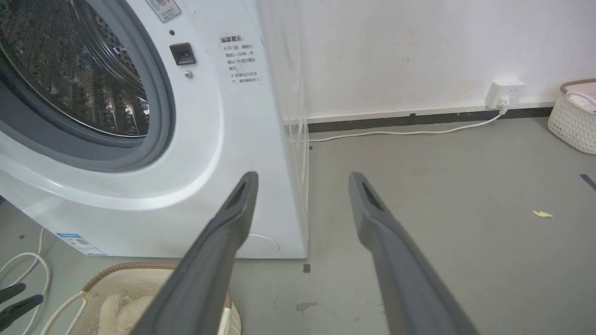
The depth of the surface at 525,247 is 0.499 m.
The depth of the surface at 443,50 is 0.695 m.
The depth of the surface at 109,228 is 0.483 m.
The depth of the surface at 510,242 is 0.514 m.
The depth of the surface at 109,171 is 0.387 m.
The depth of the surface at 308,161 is 0.785 m.
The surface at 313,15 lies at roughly 0.664 m from the camera.
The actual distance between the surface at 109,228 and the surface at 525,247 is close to 0.938 m.
